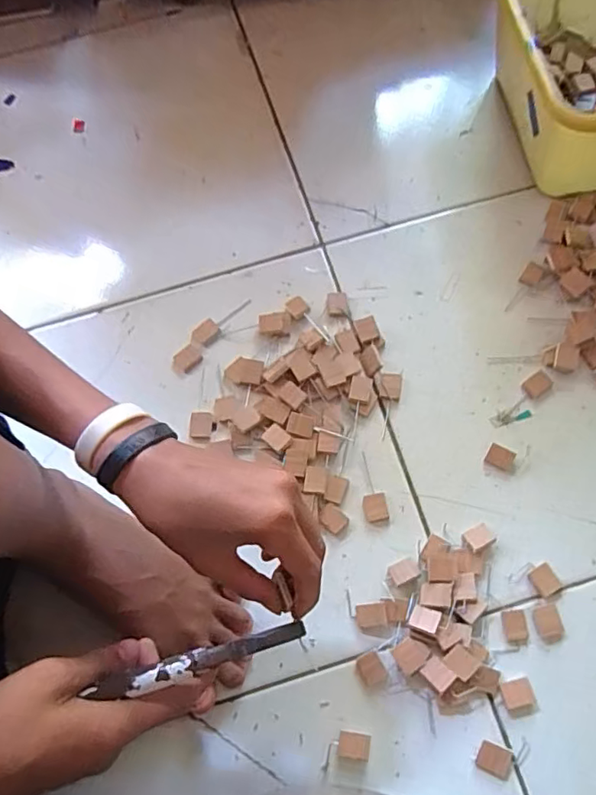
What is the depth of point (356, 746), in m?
0.44
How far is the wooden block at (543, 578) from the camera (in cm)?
46.7
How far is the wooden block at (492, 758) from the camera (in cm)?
43.3
